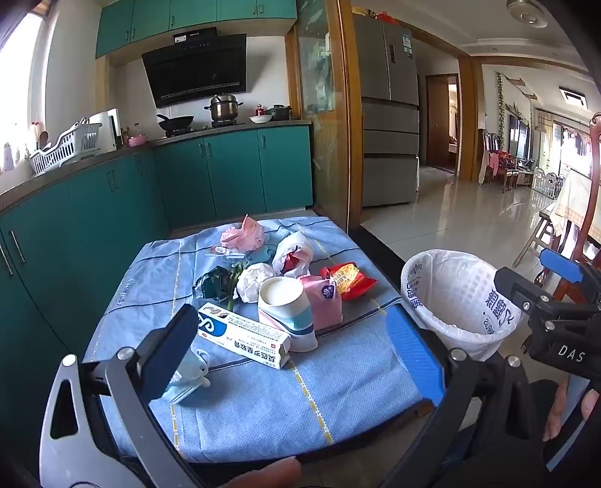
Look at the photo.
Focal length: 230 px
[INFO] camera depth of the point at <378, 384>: 218 mm
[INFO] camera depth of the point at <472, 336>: 251 mm
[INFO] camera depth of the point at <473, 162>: 2964 mm
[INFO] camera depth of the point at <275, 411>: 200 mm
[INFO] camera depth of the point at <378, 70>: 1442 mm
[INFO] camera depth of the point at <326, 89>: 1351 mm
